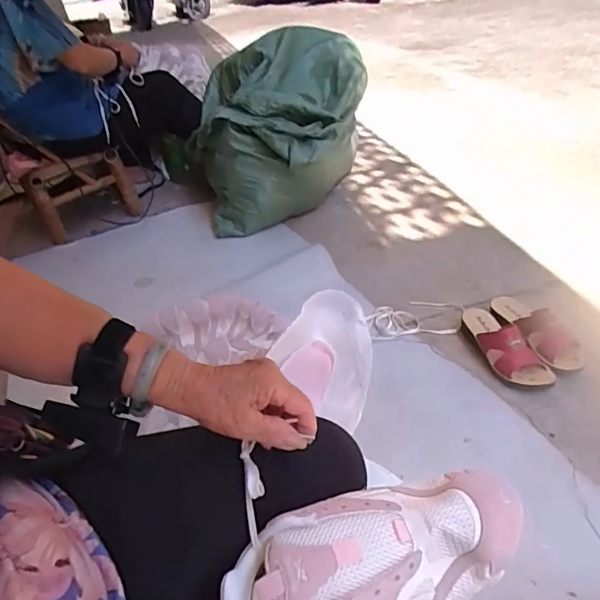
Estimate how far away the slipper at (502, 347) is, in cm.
97.9
